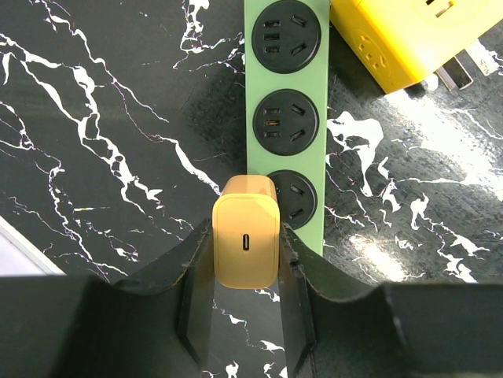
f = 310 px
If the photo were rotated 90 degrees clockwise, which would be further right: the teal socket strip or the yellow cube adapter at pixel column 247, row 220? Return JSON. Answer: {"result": "the teal socket strip"}
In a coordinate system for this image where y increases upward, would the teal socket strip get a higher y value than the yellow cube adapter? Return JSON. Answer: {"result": "yes"}
